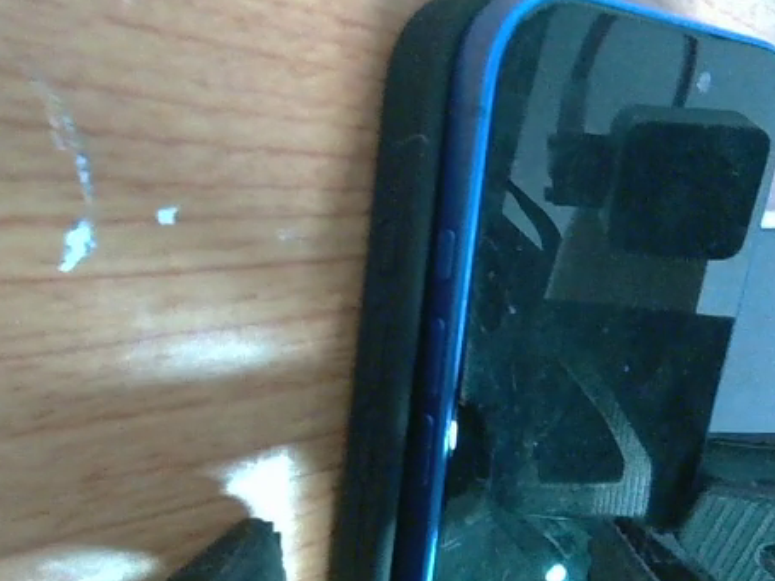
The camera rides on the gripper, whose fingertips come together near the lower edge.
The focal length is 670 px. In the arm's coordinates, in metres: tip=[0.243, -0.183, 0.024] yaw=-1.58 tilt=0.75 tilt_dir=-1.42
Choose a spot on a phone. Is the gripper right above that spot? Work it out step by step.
Phone: at (614, 130)
Spot straight below the gripper: (425, 553)
Gap right in the picture ≈ 0.030 m
Gap up in the picture ≈ 0.057 m
Picture right, in the arm's axes = (cos(yaw), sin(yaw)) = (cos(-1.58), sin(-1.58)) = (-0.009, -1.000)
Picture up, in the arm's axes = (-sin(yaw), cos(yaw)) = (1.000, -0.009)
Move = gap right × picture right + gap up × picture up = 0.030 × (-0.009, -1.000) + 0.057 × (1.000, -0.009) = (0.057, -0.031) m
Goal = tip + move = (0.243, -0.183) + (0.057, -0.031) = (0.300, -0.214) m
Length of the move = √(0.057² + (-0.031)²) = 0.065 m
Lined up (within 0.02 m)? 0.065 ≥ 0.02, so no
